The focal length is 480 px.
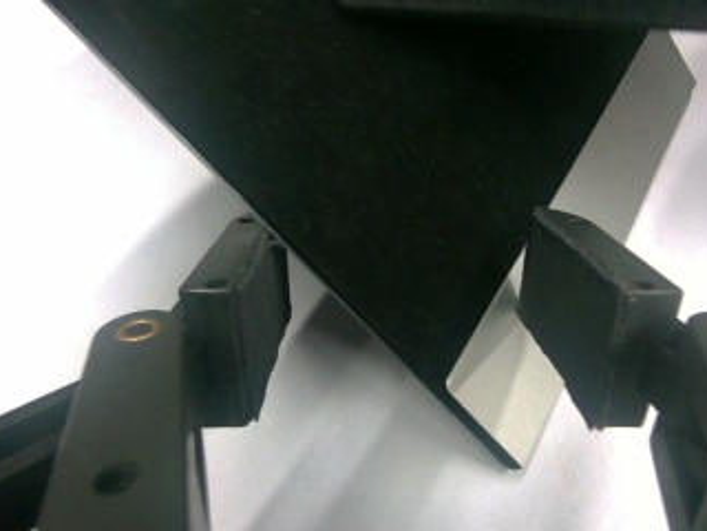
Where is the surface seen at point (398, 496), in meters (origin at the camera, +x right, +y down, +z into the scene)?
(0.010, 0.049, 0.100)

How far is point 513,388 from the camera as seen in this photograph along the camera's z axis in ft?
0.32

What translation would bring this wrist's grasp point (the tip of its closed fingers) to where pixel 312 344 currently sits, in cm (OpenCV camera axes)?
(-1.9, 2.3, 0.7)

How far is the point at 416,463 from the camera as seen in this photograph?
4.08 inches

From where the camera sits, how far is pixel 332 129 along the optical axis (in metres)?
0.09

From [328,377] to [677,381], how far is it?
2.79 inches

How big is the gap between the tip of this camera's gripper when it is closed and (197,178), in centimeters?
6.3

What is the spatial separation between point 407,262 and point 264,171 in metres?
0.03

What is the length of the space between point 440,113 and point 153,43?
5.4 centimetres

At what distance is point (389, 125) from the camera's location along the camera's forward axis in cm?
9.1

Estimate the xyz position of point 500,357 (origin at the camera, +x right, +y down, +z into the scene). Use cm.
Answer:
(3.0, 1.9, 9.7)

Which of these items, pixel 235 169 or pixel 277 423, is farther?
pixel 277 423

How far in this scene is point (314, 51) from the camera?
0.09m

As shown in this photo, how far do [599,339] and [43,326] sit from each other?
0.11m

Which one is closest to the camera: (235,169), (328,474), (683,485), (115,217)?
(683,485)

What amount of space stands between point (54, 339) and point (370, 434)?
7.4cm

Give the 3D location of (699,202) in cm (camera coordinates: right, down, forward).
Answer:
(11.1, -2.0, 14.8)

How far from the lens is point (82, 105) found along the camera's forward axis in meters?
0.14

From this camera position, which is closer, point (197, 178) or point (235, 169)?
point (235, 169)

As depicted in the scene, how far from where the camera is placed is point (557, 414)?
0.361 feet

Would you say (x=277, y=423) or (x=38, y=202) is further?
(x=38, y=202)

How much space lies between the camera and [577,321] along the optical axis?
74mm

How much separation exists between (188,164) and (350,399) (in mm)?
79

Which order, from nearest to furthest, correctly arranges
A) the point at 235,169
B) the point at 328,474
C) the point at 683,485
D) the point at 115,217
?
the point at 683,485 < the point at 235,169 < the point at 328,474 < the point at 115,217

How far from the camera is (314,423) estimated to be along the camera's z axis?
10.6 cm

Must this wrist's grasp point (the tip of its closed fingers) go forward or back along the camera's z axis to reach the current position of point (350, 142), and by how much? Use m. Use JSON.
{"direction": "back", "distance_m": 0.021}

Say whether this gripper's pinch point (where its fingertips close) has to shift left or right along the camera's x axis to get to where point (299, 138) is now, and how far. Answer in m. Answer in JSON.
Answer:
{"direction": "left", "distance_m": 0.019}
